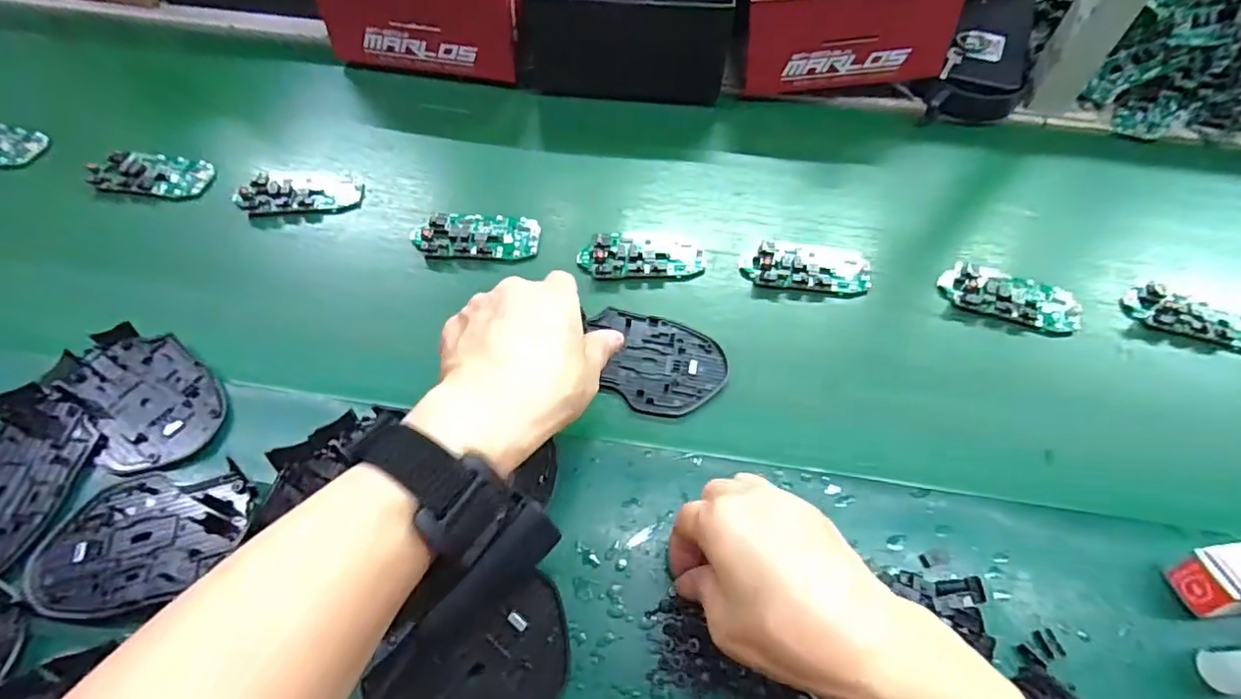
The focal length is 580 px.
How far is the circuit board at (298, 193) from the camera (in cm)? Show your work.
Edges: (232, 195), (365, 190)
Actual size ≈ 10.9 cm
Size in the image = √((365 − 232)² + (195 − 190)²) = 133 px
Depth = focal length × actual size ÷ size in the image = 580 × 10.9 ÷ 133 = 47.5 cm
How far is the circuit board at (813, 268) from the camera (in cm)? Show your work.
Edges: (739, 261), (871, 277)
Actual size ≈ 10.4 cm
Size in the image = √((871 − 739)² + (277 − 261)²) = 133 px
Depth = focal length × actual size ÷ size in the image = 580 × 10.4 ÷ 133 = 45.4 cm
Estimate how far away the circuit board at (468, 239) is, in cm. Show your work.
Edges: (412, 235), (540, 239)
Actual size ≈ 10.1 cm
Size in the image = √((540 − 412)² + (239 − 235)²) = 128 px
Depth = focal length × actual size ÷ size in the image = 580 × 10.1 ÷ 128 = 45.8 cm
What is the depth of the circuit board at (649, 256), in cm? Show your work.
Edges: (576, 257), (706, 257)
Actual size ≈ 10.1 cm
Size in the image = 706 − 576 = 130 px
Depth = focal length × actual size ÷ size in the image = 580 × 10.1 ÷ 130 = 45.1 cm
